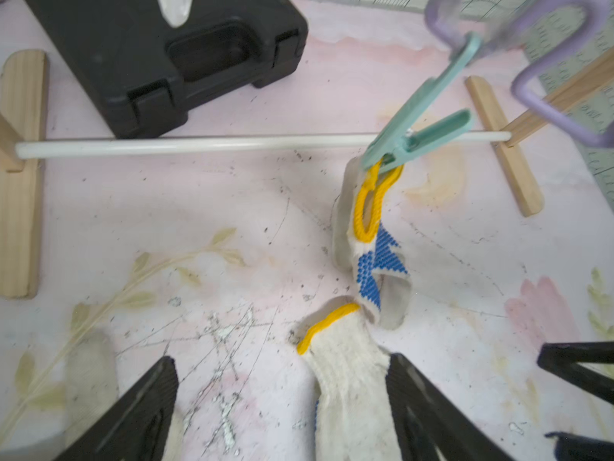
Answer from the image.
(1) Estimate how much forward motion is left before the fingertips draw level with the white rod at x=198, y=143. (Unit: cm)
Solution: 19.6
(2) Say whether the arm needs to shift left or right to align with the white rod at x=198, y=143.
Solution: left
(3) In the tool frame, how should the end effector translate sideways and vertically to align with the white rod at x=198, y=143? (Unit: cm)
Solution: left 8.1 / up 3.9
